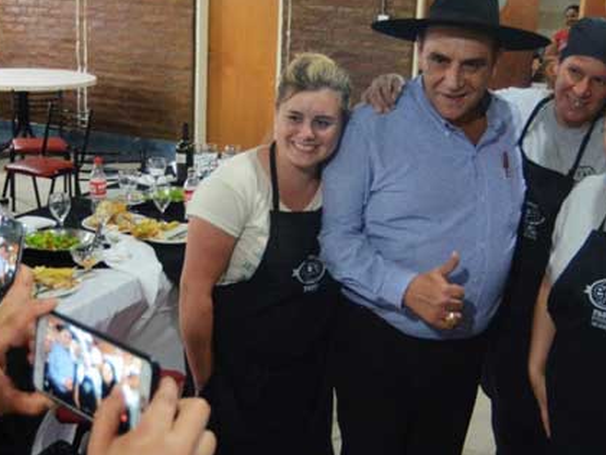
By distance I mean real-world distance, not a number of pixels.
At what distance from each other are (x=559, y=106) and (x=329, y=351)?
0.95m

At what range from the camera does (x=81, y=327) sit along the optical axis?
97 cm

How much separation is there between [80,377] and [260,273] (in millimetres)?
1237

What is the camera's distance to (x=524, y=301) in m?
2.49

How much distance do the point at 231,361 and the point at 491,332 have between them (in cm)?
72

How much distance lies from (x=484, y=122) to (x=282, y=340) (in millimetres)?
803

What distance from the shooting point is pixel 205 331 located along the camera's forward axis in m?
2.22

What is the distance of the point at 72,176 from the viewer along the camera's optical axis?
7194mm

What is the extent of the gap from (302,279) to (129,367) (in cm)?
134

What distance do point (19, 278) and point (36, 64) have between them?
8.31 meters

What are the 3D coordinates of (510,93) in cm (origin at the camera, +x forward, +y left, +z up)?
(274, -66, 42)

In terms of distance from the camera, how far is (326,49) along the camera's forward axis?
302 inches

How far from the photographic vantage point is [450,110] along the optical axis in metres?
2.22

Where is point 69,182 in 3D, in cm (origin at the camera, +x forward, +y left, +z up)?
(657, 178, 34)

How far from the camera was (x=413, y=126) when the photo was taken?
2.25 m

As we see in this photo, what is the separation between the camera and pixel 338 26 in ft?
24.8

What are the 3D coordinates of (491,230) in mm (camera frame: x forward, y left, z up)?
(2220, -487, -8)

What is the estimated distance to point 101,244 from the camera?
3.31m

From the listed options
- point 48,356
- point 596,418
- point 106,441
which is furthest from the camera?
point 596,418

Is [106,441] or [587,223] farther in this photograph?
[587,223]

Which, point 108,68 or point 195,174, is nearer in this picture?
point 195,174

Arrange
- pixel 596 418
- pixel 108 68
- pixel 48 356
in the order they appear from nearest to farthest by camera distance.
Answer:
pixel 48 356 → pixel 596 418 → pixel 108 68

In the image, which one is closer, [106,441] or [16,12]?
[106,441]
